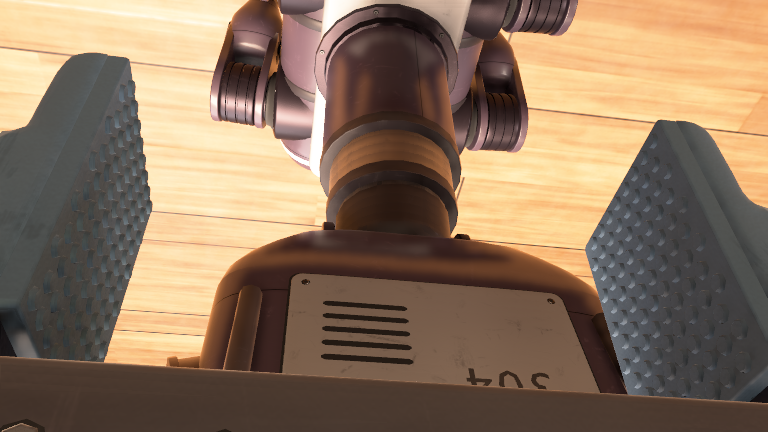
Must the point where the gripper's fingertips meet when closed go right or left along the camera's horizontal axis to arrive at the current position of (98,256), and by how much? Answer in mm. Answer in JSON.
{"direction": "left", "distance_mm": 47}

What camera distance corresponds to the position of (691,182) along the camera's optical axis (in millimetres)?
111

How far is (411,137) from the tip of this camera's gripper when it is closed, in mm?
577

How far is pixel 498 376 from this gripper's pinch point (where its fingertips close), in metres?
0.310

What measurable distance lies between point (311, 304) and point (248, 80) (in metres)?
0.643

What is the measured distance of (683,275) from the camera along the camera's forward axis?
0.110m

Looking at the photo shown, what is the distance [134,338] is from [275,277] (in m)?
2.183

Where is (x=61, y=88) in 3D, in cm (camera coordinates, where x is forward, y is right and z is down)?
(10.2, -5.0, -2.0)

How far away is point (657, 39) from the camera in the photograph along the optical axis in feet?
5.130

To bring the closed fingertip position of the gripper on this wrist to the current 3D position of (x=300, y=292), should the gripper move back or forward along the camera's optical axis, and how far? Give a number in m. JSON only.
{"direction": "forward", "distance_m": 0.319}

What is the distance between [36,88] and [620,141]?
59.70 inches

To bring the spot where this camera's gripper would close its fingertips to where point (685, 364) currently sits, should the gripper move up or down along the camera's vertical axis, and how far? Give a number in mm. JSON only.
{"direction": "down", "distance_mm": 34}

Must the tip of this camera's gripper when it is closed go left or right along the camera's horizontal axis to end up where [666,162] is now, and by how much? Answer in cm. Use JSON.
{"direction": "right", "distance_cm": 5.0}

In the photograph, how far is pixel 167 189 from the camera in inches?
74.34

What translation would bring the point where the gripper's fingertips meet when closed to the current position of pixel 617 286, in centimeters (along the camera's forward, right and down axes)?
(0.2, 4.6, 2.4)

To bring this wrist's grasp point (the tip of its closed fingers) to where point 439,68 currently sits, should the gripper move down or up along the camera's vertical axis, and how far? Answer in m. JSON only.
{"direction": "up", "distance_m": 0.175}

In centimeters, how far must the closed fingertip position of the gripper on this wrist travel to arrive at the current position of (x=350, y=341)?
30.1

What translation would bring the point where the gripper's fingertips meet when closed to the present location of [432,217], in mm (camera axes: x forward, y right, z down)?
(517, 47, 11)

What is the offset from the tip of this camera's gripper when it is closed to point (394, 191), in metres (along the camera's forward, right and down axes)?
(0.523, 0.009, -0.014)

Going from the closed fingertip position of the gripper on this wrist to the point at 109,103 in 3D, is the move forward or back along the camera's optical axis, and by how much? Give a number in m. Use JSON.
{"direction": "back", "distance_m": 0.028}
